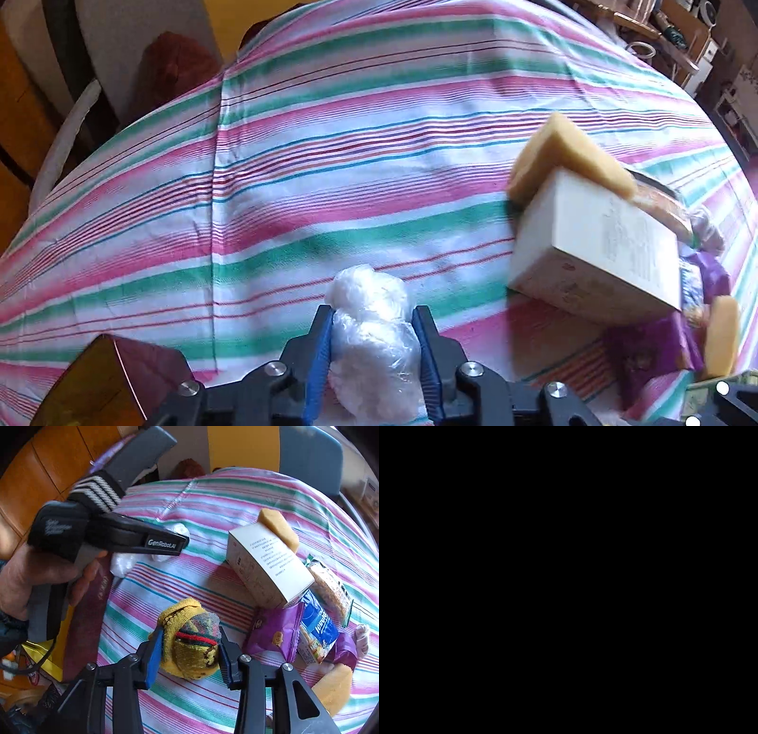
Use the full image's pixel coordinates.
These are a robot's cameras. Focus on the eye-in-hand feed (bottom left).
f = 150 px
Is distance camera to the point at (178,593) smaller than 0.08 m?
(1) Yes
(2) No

2

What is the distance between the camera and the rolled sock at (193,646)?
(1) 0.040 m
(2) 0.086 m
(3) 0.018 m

2

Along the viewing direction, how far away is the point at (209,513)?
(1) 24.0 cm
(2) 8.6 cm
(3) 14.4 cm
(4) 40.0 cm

1

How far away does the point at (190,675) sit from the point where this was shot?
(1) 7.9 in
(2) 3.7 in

2

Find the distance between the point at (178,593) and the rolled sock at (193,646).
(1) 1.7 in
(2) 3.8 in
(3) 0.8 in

2

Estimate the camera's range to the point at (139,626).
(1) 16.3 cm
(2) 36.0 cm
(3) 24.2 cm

1

